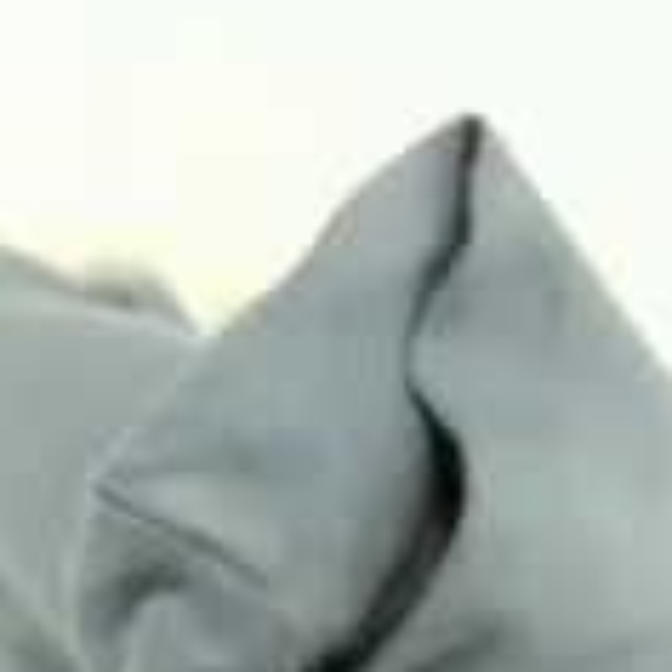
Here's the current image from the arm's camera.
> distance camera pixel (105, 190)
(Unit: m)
0.348
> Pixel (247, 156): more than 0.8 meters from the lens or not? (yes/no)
no
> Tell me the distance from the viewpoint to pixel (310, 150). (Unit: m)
0.344
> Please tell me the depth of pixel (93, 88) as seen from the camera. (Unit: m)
0.349
